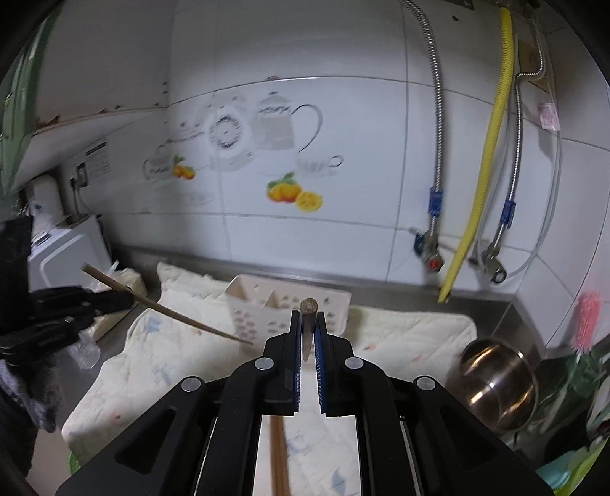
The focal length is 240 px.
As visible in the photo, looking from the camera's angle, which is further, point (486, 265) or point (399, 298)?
point (399, 298)

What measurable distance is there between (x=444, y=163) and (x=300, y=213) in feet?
0.871

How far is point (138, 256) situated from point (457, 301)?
813mm

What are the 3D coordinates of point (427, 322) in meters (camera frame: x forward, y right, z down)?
(0.413, 0.247, 0.127)

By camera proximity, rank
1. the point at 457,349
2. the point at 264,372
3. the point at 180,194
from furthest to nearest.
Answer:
the point at 180,194
the point at 457,349
the point at 264,372

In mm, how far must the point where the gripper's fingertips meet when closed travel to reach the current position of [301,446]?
275

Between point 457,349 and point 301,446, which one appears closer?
point 301,446

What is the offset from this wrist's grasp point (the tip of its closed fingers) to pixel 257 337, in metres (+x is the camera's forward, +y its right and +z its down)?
(0.252, -0.081, 0.097)

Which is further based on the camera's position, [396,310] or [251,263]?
[251,263]

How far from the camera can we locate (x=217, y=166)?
0.403 meters

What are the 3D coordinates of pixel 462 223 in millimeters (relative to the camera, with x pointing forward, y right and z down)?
(341, 277, -64)

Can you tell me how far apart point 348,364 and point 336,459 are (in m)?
0.302

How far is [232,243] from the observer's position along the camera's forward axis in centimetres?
48.6

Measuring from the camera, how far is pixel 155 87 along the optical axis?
0.989ft

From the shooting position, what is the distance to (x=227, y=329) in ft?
1.556

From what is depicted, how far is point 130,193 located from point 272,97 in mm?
458

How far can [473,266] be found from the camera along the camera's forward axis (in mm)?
372

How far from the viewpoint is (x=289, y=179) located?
1.269 feet

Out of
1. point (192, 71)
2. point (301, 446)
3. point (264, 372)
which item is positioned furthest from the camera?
point (192, 71)

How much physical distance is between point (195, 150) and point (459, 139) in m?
0.480

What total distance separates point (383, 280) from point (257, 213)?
0.900 ft

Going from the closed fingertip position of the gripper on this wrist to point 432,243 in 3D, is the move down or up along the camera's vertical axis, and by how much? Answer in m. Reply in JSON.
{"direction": "up", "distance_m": 0.061}

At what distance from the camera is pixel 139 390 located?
0.312 metres

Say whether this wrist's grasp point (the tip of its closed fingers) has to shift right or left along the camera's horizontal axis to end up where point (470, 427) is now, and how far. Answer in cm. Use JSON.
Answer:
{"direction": "right", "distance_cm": 4.7}

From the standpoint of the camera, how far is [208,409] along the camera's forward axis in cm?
6.2

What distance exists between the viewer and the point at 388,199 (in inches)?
14.26

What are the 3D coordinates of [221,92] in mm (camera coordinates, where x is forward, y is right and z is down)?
(326, -150, -302)
